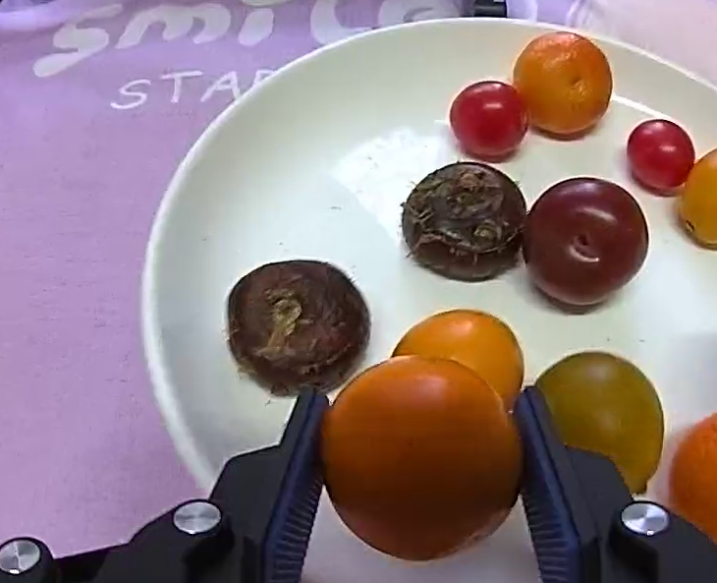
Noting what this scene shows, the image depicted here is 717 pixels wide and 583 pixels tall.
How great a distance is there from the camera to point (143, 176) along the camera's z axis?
0.237 metres

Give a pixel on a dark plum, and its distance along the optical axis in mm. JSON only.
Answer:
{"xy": [585, 244], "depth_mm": 172}

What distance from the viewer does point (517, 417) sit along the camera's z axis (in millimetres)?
112

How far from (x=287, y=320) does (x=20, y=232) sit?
137 millimetres

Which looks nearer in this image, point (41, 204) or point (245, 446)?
point (245, 446)

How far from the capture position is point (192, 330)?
17.3cm

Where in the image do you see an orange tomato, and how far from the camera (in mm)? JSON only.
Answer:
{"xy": [420, 457], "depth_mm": 98}

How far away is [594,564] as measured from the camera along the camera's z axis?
7.2 centimetres

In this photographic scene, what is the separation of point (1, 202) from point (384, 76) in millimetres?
179

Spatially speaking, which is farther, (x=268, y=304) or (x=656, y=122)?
(x=656, y=122)

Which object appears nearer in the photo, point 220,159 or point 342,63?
point 220,159

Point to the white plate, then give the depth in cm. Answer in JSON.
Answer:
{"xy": [271, 160], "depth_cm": 22.2}

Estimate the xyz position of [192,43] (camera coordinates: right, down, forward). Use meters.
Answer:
(-0.089, -0.126, 0.287)

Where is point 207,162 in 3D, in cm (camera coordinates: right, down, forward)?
(-5.3, -4.4, 20.3)

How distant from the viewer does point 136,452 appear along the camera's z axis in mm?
176

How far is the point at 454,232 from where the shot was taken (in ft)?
0.635

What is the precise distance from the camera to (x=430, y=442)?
98 mm

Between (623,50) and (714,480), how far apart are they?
197mm

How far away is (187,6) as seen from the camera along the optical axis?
311mm

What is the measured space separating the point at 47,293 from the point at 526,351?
174mm
